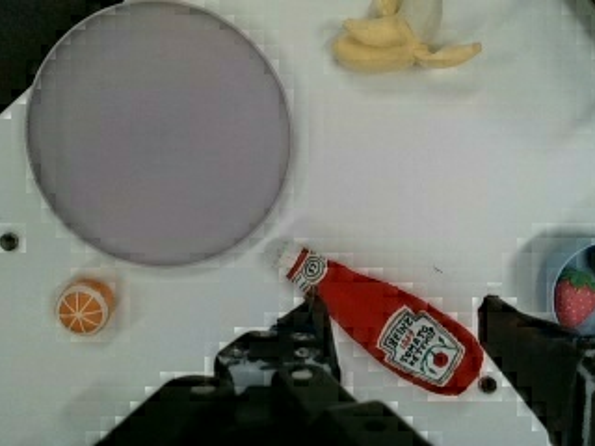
Input: If I drew a straight line from pixel 166,264 to pixel 290,110, how long would it be?
A) 8 in B) 12 in C) 5 in D) 19 in
Output: A
Input: Say whether pixel 272,352 is located less than 2 in from the camera that shot this.
A) Yes B) No
Output: B
Input: How much distance separates the camera from pixel 8,372?
A) 60 in B) 22 in C) 36 in D) 13 in
Output: B
